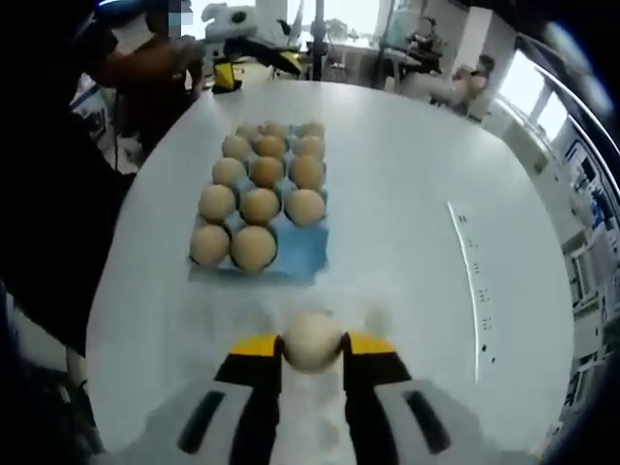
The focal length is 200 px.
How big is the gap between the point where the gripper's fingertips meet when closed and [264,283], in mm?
77

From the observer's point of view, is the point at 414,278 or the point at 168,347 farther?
the point at 414,278

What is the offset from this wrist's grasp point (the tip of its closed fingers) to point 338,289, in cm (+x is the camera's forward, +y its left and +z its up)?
(4.9, -1.1, 1.1)

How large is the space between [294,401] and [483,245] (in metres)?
0.34

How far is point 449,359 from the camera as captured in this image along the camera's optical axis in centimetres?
16.8

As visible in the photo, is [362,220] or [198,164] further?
[198,164]

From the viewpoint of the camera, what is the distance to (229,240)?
18.8 centimetres

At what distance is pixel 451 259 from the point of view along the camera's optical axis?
0.23 metres

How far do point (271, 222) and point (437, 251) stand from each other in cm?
21.2

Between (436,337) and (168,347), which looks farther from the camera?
(436,337)

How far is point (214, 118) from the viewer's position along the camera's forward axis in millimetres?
358

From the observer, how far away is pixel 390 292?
0.579ft

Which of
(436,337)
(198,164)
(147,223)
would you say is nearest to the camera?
(436,337)

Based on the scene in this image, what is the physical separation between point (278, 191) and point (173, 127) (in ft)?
1.32

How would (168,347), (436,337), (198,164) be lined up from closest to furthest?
(168,347) → (436,337) → (198,164)

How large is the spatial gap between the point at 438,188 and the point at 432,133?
0.22 meters

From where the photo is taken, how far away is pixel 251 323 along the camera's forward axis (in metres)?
0.16

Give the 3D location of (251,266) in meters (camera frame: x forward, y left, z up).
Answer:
(0.174, 0.055, -0.025)

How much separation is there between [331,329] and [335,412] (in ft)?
0.30

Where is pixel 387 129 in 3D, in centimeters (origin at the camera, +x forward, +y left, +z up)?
(36.5, -15.8, 23.2)

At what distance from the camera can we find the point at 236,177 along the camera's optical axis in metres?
0.22

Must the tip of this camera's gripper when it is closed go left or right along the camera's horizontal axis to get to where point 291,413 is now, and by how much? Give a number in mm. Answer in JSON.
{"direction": "left", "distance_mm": 29}

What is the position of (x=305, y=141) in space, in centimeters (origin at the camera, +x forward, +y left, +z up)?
(24.3, 1.0, 12.6)

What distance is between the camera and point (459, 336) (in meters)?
0.18

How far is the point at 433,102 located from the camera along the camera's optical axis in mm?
1465

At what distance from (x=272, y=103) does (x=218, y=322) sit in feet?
1.50

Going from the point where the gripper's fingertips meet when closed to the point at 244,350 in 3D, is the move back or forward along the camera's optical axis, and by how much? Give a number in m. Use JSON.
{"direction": "back", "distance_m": 0.043}
